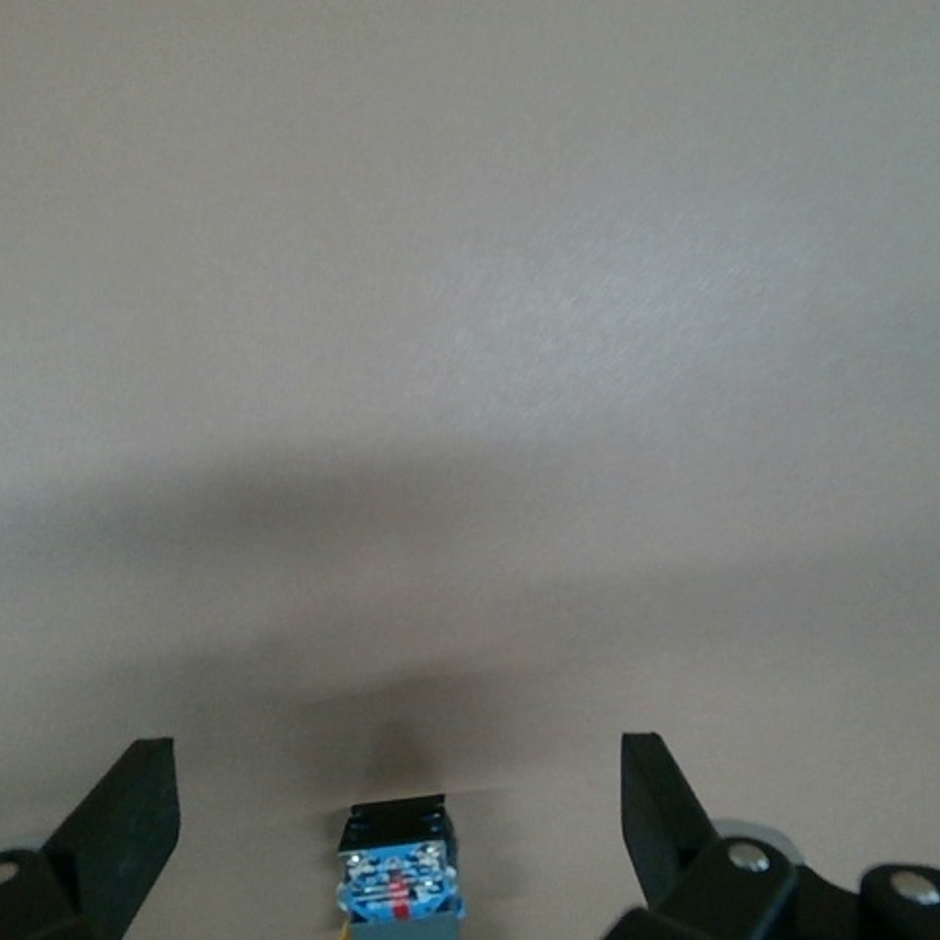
<question>How far should the end effector advance along its axis to be level with the spot @ [400, 909]? Round it.</question>
<answer>0.05 m from the fingertips.</answer>
<question>How far above or below the gripper's pointing line does the spot @ [400, 909] sit in the in-hand camera? Round it.</question>
<answer>Move 0.08 m down.</answer>
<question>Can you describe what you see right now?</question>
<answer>A small boxy object with a blue, patterned section and a black top sits on a plain greyish surface between the two black fingers of my gripper.</answer>
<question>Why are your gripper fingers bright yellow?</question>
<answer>They aren't yellow; they're black.</answer>
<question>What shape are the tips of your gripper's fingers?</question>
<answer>Tapered, like angular wedges</answer>
